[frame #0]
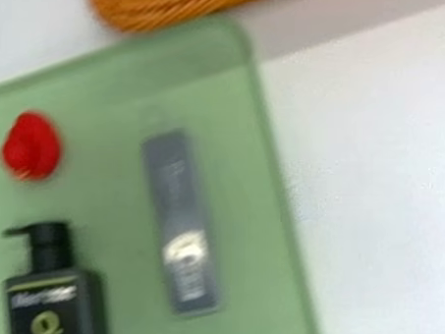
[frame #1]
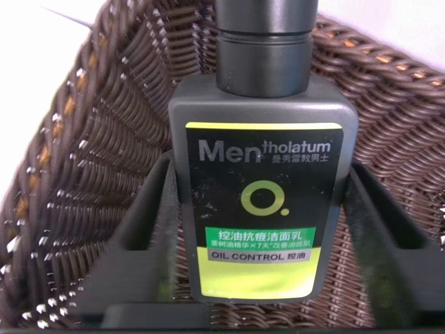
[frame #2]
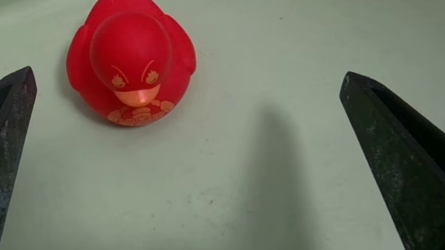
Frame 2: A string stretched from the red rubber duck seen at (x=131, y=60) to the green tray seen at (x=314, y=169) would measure 7.8 centimetres.
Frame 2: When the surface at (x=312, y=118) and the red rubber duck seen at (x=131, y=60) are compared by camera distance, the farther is the surface at (x=312, y=118).
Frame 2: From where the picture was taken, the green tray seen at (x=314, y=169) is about 15.7 centimetres away.
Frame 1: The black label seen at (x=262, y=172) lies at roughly 11.1 centimetres from the camera.
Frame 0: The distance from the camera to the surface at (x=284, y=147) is 43.9 centimetres.
